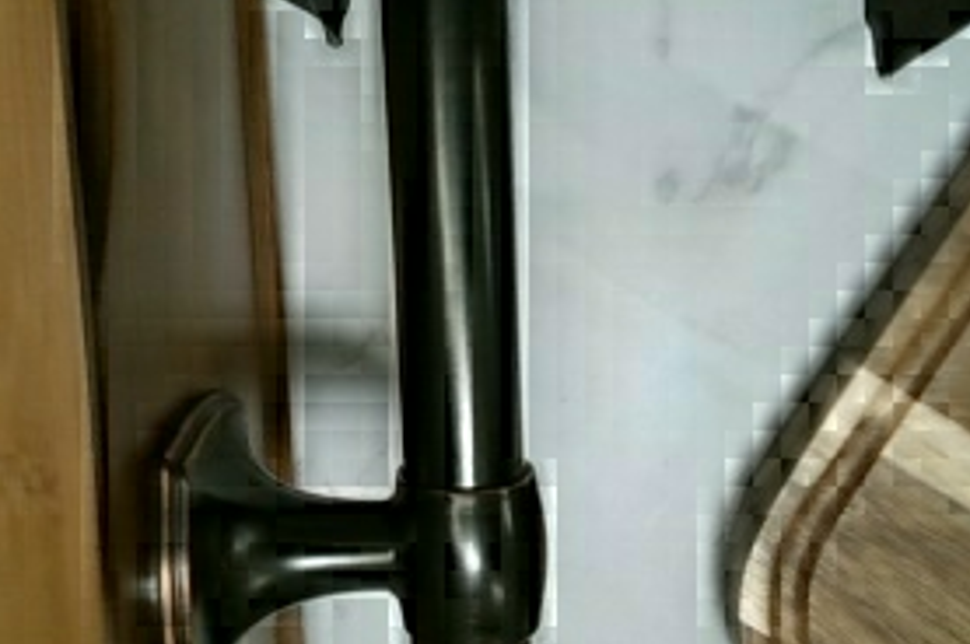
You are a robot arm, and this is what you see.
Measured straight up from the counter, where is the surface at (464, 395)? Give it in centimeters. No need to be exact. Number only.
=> 8
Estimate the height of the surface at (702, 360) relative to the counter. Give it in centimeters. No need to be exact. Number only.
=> 0
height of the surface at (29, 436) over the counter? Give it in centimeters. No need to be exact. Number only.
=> 13
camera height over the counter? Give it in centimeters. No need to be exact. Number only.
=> 26
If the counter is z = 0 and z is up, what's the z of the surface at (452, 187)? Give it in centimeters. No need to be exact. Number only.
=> 8
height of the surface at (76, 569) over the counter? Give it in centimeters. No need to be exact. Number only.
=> 13
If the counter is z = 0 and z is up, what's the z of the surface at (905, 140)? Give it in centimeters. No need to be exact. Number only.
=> 0
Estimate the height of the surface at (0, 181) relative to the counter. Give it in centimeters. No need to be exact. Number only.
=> 13
